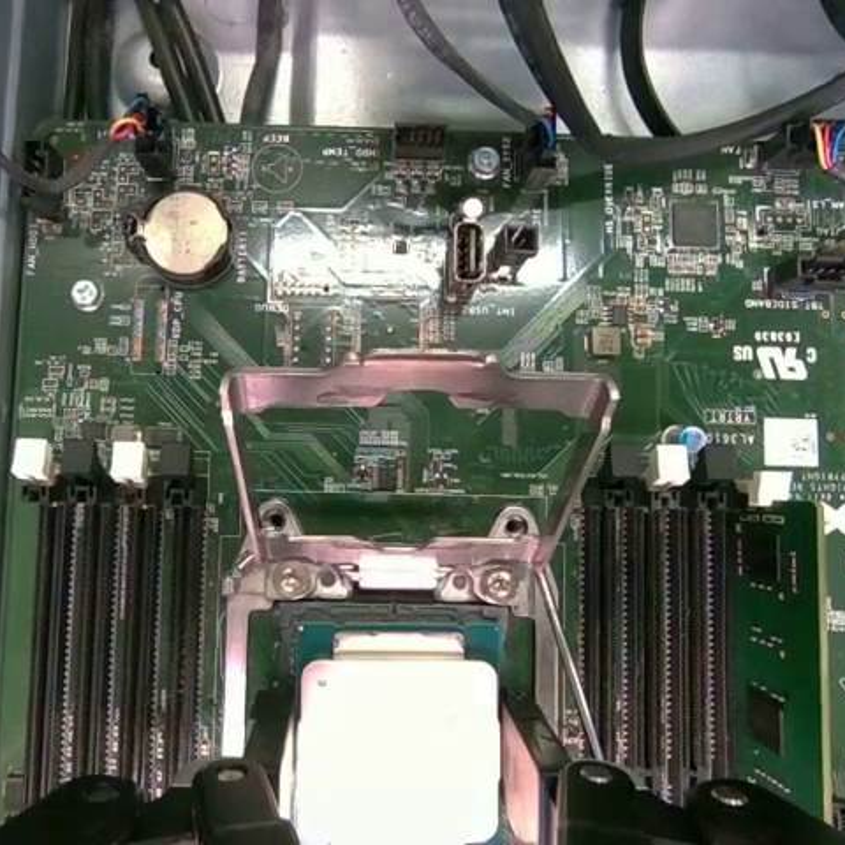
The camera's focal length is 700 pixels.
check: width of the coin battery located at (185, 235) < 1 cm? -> no
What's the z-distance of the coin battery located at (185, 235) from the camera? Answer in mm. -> Close to 162 mm.
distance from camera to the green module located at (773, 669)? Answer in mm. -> It's roughly 141 mm from the lens.
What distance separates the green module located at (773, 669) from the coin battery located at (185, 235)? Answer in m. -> Approximately 0.158 m.
